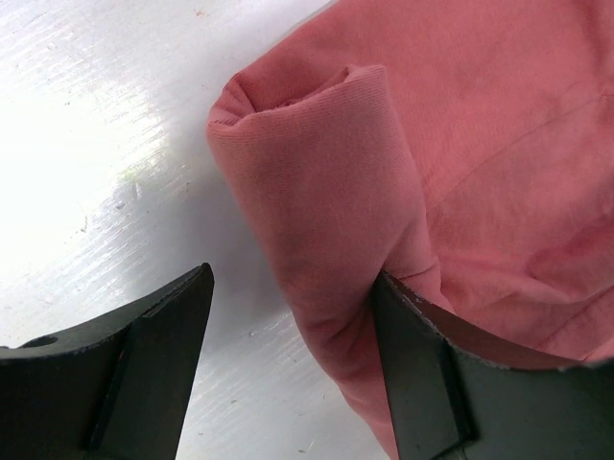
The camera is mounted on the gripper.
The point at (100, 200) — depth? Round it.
14 cm
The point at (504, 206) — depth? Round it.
18 cm
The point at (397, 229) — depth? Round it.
13 cm
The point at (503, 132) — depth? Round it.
17 cm
